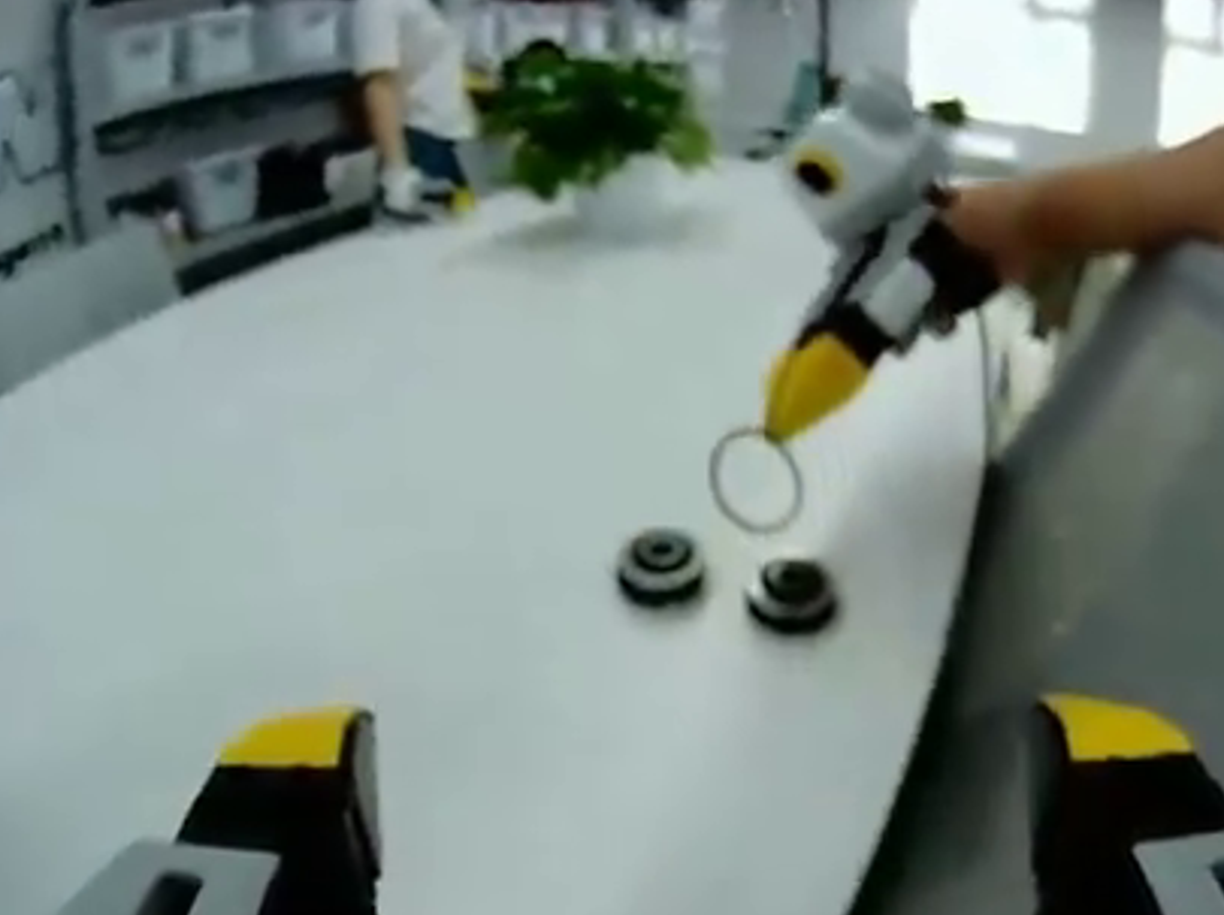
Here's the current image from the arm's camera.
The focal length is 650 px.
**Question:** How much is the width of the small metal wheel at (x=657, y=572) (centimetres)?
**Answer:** 3.9 centimetres

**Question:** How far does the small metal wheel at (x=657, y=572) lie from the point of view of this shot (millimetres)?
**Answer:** 291 millimetres

